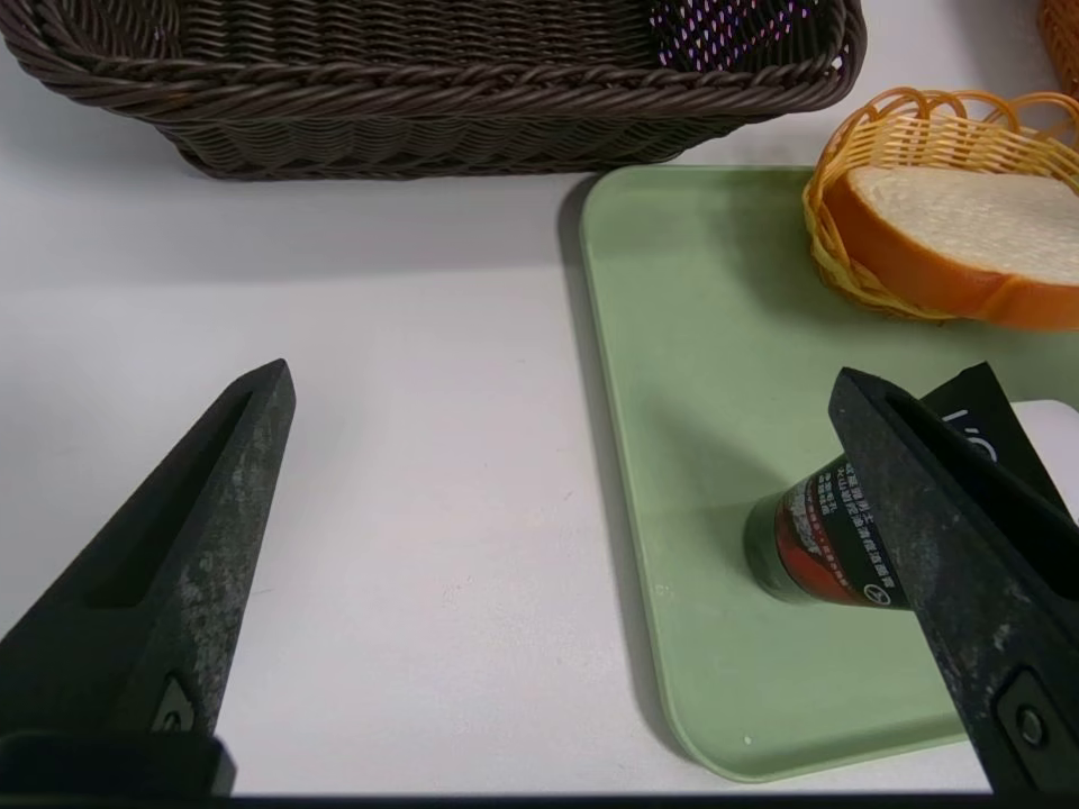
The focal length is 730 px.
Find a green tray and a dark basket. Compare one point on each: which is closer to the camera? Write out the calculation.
Green tray: at (801, 687), depth ≈ 29.5 cm
Dark basket: at (292, 88), depth ≈ 22.3 cm
Depths: 22.3 < 29.5
Answer: dark basket
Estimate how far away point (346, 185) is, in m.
0.329
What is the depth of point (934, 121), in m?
0.337
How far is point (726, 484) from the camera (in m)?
0.315
